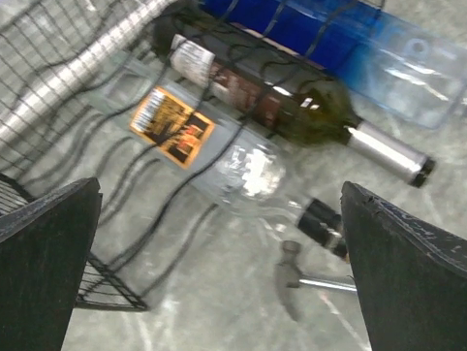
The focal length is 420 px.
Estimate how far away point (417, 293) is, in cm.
8.9
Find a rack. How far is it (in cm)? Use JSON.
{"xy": [5, 129], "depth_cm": 43.3}
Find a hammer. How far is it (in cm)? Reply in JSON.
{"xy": [290, 278], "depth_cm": 35.7}
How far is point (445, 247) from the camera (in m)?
0.089
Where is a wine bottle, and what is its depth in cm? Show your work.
Position in the image: (295, 100)
Opposite edges: (155, 22), (428, 174)
Size in pixels = √((428 - 155)² + (174 - 22)²) = 312 px
Real size ≈ 28.6 cm
Distance from the camera = focal length × real size / size in pixels = 420 × 28.6 / 312 = 38.5 cm
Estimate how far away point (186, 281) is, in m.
0.376
